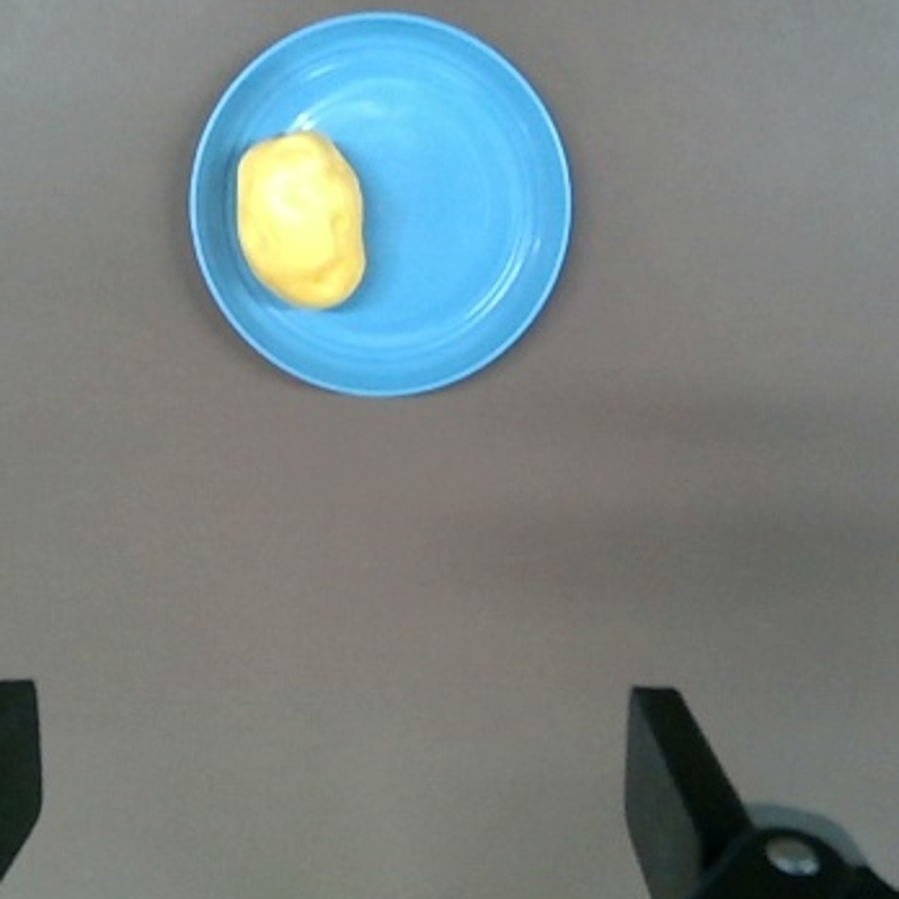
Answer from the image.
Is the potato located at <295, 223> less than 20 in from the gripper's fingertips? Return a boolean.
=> true
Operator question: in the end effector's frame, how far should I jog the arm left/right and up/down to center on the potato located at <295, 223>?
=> left 1.6 in, up 3.1 in
